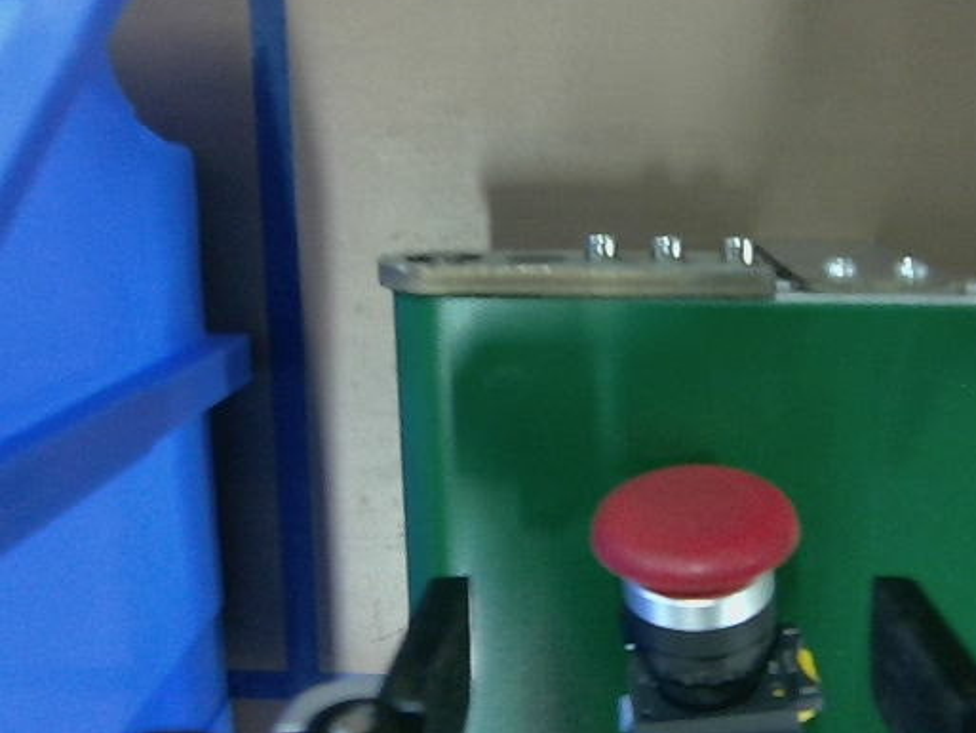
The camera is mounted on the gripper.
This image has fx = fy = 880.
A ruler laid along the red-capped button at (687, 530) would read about 0.041 m.
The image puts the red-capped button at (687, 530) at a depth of 0.173 m.
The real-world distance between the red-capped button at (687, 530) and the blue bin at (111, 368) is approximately 0.132 m.
